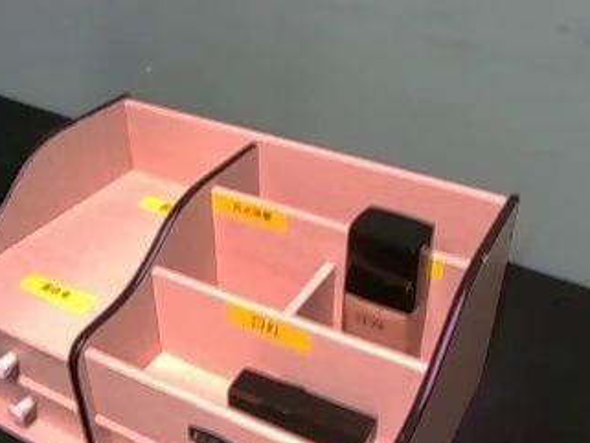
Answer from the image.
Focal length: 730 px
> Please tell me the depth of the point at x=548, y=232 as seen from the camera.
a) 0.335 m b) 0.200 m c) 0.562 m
c) 0.562 m
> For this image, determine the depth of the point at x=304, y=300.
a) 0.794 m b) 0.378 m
b) 0.378 m
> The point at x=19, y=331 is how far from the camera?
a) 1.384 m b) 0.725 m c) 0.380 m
c) 0.380 m
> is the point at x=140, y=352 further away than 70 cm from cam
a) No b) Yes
a) No
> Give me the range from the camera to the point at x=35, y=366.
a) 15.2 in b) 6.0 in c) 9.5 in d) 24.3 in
a) 15.2 in
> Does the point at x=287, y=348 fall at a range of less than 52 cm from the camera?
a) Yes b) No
a) Yes
